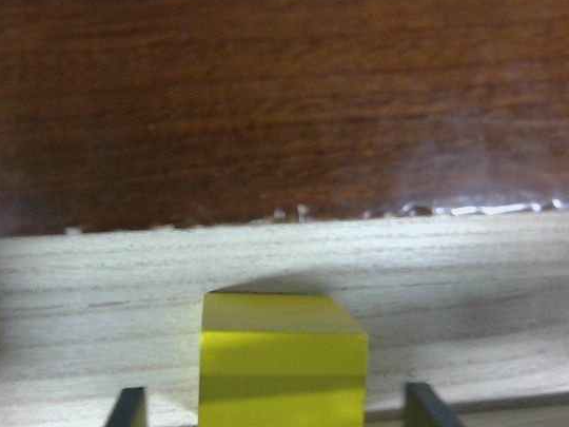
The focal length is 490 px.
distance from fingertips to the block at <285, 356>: 25 mm
